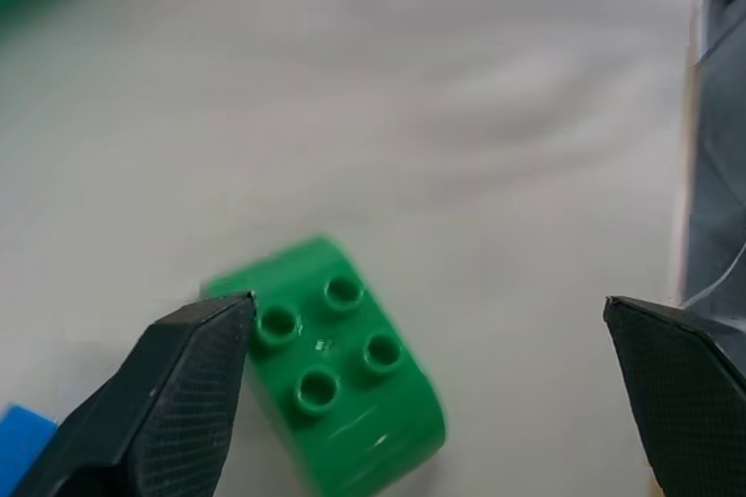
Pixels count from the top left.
(1) Is the green block at (351,399) too big across to fit between gripper fingers set to 4.5 centimeters?
A. Yes
B. No
Solution: B. No
(2) in the image, relative to the small blue block at (9,449), is the green block at (351,399) left or right?
A. right
B. left
Solution: A. right
